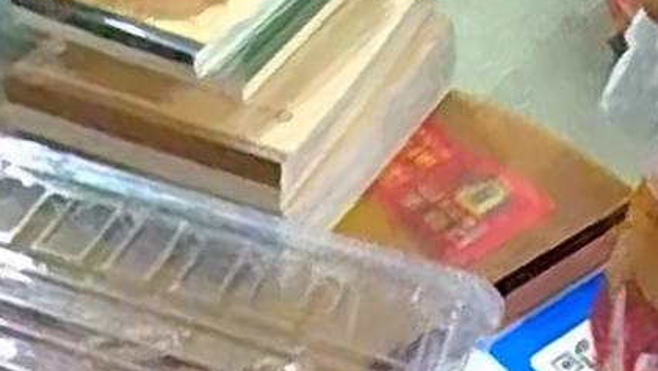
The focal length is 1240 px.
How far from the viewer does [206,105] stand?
2.365 ft

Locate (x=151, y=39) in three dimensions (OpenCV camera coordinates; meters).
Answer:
(-0.102, -0.084, 0.713)

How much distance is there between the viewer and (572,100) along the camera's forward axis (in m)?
2.40

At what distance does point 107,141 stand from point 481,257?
0.26 metres

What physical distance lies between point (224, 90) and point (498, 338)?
8.79 inches

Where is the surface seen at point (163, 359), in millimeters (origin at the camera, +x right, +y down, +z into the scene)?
(-79, 83, 592)

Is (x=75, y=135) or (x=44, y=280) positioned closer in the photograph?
(x=44, y=280)

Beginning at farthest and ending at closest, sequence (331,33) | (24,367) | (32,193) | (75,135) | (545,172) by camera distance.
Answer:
(545,172), (331,33), (75,135), (32,193), (24,367)

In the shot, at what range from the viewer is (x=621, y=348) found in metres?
0.71

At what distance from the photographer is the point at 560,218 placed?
861mm

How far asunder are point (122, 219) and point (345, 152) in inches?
7.66

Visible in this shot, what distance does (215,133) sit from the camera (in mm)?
718

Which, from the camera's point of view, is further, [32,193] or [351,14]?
[351,14]

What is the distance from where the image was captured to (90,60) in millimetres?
751

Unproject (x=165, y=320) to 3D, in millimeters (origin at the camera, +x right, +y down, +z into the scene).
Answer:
(-80, 66, 601)

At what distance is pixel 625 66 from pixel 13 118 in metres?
1.12

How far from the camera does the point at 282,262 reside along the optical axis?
61.7 cm

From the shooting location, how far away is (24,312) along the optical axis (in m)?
0.60

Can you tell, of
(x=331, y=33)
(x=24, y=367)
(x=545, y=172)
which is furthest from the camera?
(x=545, y=172)

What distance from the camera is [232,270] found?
611 millimetres

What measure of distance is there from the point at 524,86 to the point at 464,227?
5.396ft

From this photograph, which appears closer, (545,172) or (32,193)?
(32,193)

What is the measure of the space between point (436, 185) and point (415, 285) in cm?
25.4
